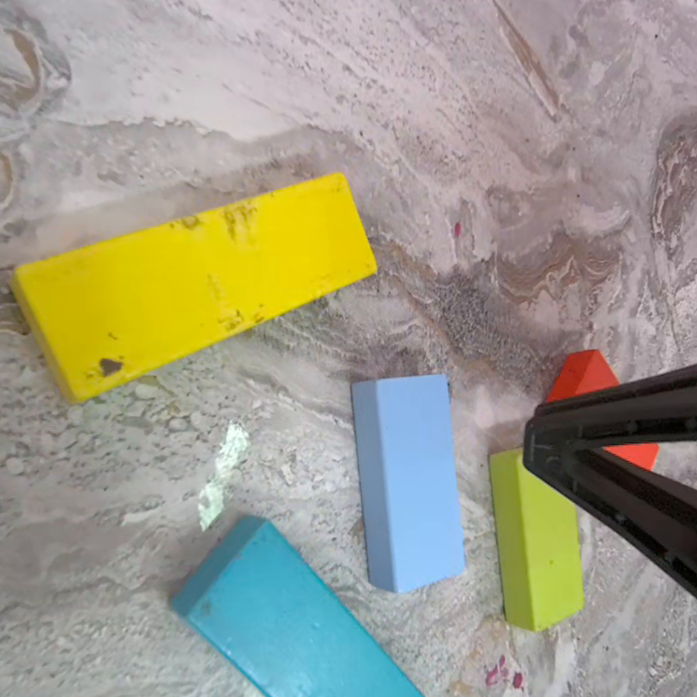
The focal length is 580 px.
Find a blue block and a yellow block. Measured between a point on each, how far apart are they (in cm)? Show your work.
Blue block: pixel (256, 601), depth ≈ 14.6 cm
Yellow block: pixel (129, 302), depth ≈ 13.2 cm
Gap in the image plane ≈ 7.2 cm
Depth gap = 14.6 − 13.2 = 1.4 cm
Total distance = √(gap in the image plane² + depth gap²) = √(7.2² + 1.4²) = 7.3 cm
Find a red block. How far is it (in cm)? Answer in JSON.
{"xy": [579, 364], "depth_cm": 23.9}
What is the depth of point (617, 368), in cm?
27.1
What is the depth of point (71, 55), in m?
0.140
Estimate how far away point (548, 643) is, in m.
0.234
